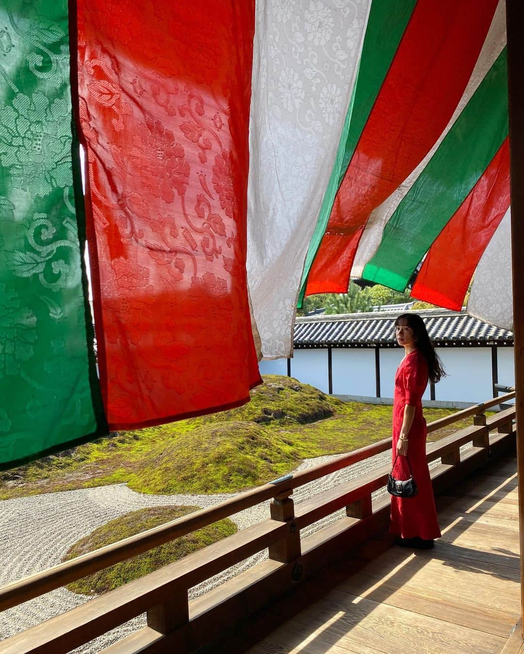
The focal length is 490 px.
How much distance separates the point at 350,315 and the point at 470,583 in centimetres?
1454

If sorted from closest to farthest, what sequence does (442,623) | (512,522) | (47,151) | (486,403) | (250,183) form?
(47,151)
(250,183)
(442,623)
(512,522)
(486,403)

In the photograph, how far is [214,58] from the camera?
3.81ft

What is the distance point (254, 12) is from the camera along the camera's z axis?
1.29m

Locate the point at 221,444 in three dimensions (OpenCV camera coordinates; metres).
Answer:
(-0.82, 2.42, 10.10)

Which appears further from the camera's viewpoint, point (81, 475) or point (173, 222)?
point (81, 475)

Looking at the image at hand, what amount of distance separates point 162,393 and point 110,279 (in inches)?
10.4

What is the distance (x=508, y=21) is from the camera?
1.48 metres

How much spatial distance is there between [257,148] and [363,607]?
1.83 metres

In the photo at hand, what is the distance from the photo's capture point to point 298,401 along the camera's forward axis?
1438 centimetres

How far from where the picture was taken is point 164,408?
1057 millimetres

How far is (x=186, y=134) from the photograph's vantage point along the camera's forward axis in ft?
3.66

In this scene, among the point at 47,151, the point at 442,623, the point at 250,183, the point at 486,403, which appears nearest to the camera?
the point at 47,151

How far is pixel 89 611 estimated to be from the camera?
1.47m

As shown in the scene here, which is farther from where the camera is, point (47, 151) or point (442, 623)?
point (442, 623)

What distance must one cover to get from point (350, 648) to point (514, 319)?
1.28 m

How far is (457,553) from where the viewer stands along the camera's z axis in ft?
8.36

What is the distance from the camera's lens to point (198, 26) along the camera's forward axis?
44.4 inches

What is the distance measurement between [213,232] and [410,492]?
1.85 m

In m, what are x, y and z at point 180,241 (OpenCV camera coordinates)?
(-0.18, -0.19, 1.11)

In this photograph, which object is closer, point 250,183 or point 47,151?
point 47,151

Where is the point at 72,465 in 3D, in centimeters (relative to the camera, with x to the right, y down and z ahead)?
(-443, 325, 1153)

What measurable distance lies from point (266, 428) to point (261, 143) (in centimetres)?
1086
